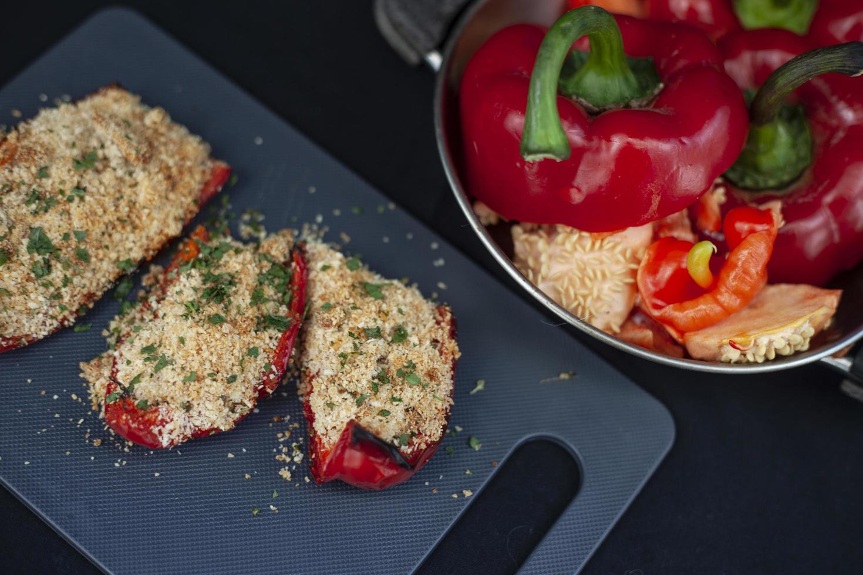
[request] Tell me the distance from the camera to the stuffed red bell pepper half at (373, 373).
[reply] Its depth is about 35.9 centimetres.
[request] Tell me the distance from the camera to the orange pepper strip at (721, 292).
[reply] Its depth is about 35.6 centimetres.
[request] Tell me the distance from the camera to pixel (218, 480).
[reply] Its depth is about 36.7 centimetres.
